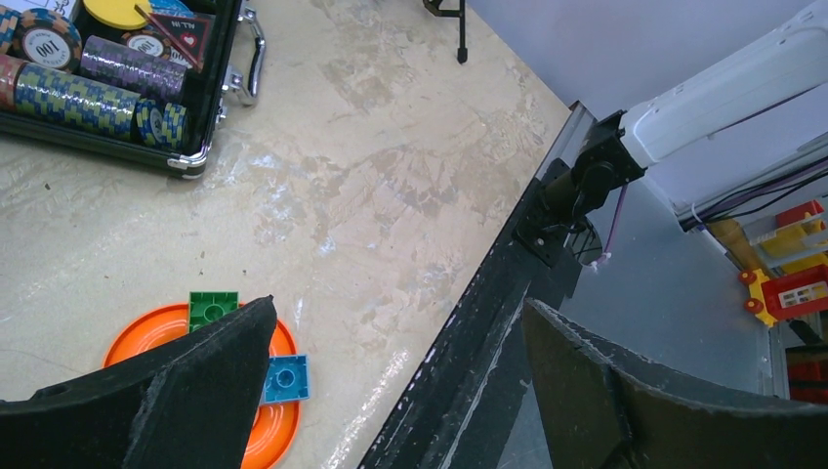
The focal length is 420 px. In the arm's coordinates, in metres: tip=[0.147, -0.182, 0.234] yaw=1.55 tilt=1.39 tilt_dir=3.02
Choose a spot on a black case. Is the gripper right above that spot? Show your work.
Black case: pixel (220, 80)
Where the gripper would land: (265, 399)
Error right in the image ≈ -0.094 m
Error up in the image ≈ 0.253 m
Image right, in the arm's axes = (cos(yaw), sin(yaw)) = (cos(1.55), sin(1.55)) = (0.021, 1.000)
Image up, in the arm's axes = (-sin(yaw), cos(yaw)) = (-1.000, 0.021)
Move = error right * image right + error up * image up = -0.094 * (0.021, 1.000) + 0.253 * (-1.000, 0.021) = (-0.255, -0.089) m
Target = tip + move = (0.147, -0.182) + (-0.255, -0.089) = (-0.108, -0.271) m
Length of the move = sqrt((-0.255)^2 + (-0.089)^2) = 0.270 m
Lined up (within 0.02 m)? 0.270 >= 0.02, so no
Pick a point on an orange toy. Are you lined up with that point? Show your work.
Orange toy: pixel (159, 326)
Where the gripper would land: (265, 399)
Error right in the image ≈ -0.083 m
Error up in the image ≈ 0.040 m
Image right, in the arm's axes = (cos(yaw), sin(yaw)) = (cos(1.55), sin(1.55)) = (0.021, 1.000)
Image up, in the arm's axes = (-sin(yaw), cos(yaw)) = (-1.000, 0.021)
Move = error right * image right + error up * image up = -0.083 * (0.021, 1.000) + 0.040 * (-1.000, 0.021) = (-0.042, -0.082) m
Target = tip + move = (0.147, -0.182) + (-0.042, -0.082) = (0.105, -0.264) m
Length of the move = sqrt((-0.042)^2 + (-0.082)^2) = 0.092 m
Lined up (within 0.02 m)? 0.092 >= 0.02, so no
